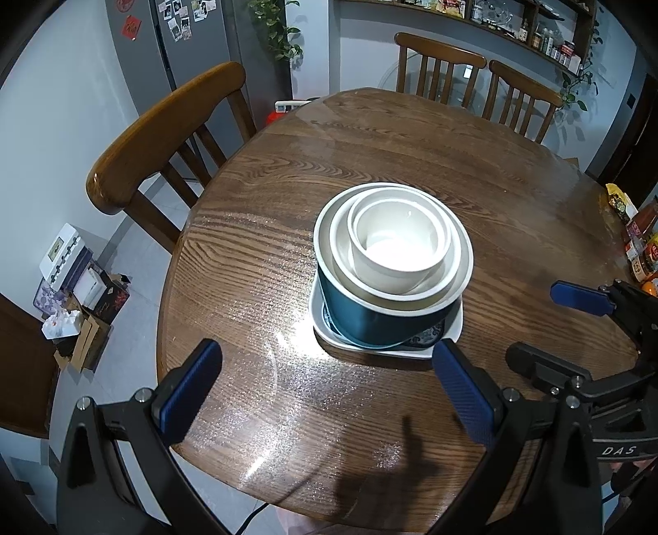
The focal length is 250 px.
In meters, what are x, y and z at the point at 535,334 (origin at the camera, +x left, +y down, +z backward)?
(-0.248, 0.079, -0.225)

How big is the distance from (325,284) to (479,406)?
0.485 feet

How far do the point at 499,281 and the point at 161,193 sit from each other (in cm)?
196.4

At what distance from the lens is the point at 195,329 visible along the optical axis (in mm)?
235

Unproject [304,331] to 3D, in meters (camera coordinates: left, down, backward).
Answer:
(0.026, 0.059, -0.238)

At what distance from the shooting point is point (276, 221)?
1.001 feet

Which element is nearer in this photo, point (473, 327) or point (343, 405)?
point (343, 405)

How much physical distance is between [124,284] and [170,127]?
1.23m

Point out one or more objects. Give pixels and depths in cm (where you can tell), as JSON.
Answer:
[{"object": "round wooden table", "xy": [288, 173], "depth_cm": 35.3}, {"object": "fridge", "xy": [185, 50]}, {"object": "small white bowl", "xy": [395, 255], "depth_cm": 22.5}, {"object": "teal bowl", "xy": [358, 317], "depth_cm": 18.3}, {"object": "white square plate", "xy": [329, 333], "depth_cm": 20.9}]

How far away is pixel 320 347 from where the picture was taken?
0.23 meters

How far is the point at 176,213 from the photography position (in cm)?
136.0

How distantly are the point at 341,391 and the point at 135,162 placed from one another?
392 mm

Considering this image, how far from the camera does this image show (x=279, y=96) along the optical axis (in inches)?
45.65

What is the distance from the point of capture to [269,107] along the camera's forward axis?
1127 mm

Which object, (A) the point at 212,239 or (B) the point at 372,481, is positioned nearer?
(B) the point at 372,481

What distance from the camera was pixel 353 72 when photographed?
1130mm

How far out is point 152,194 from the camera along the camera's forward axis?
142.5 centimetres

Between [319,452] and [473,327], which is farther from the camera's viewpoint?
[473,327]
